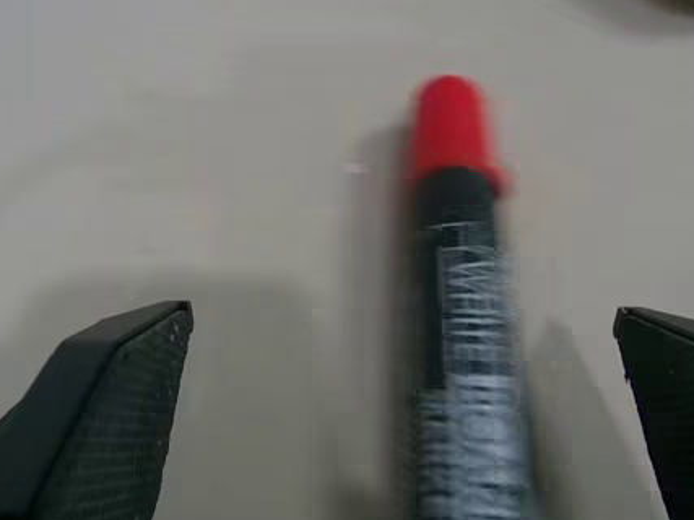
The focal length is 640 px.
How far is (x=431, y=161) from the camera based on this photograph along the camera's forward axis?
12.5 centimetres

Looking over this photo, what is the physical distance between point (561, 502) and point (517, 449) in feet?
0.06

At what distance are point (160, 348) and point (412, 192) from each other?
0.06m

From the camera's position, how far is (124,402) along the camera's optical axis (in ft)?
0.24

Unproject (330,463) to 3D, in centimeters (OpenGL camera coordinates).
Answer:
(-0.3, -3.4, -10.5)

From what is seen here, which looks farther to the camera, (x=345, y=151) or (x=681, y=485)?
(x=345, y=151)

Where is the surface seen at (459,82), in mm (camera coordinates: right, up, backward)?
(25, 39, -141)

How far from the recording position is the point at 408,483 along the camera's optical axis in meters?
0.09

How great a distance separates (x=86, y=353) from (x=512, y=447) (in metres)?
0.06

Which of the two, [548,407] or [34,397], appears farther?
[548,407]

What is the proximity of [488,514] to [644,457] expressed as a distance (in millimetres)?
33

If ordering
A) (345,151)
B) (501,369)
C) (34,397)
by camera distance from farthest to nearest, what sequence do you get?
(345,151) > (501,369) > (34,397)

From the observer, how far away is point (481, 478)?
87mm

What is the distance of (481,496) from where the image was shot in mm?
86

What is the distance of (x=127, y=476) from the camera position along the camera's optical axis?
0.07 m

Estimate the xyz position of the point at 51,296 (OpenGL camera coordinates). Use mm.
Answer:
(-57, -7, -123)

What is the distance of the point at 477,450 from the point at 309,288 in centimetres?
4.9

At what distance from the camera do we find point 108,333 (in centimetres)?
8.1

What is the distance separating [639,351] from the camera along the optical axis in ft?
0.30

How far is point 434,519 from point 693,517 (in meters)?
0.03

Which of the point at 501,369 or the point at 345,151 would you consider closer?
the point at 501,369

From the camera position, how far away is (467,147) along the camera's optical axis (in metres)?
0.13

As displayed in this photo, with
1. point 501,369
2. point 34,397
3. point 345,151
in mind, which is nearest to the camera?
point 34,397
